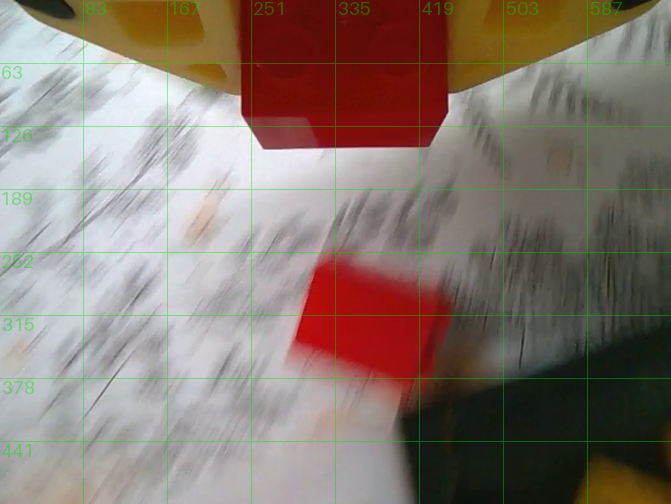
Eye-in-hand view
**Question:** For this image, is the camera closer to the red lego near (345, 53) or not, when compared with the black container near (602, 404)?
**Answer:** Yes.

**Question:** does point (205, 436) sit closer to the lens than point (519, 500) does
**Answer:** No.

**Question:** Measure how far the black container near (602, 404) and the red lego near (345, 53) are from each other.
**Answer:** 4.5 inches.

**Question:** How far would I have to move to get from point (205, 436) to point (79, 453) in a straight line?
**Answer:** 2.2 inches.

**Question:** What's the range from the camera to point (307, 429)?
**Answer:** 7.4 inches.

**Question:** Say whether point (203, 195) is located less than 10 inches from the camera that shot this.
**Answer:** Yes.

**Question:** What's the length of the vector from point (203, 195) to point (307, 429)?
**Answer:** 3.8 inches.

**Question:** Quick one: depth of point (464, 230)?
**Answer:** 6.7 inches.

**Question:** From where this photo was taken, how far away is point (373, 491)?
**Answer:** 5.4 inches.

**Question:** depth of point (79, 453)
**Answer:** 8.1 inches.

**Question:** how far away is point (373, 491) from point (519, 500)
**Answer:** 2.6 inches.

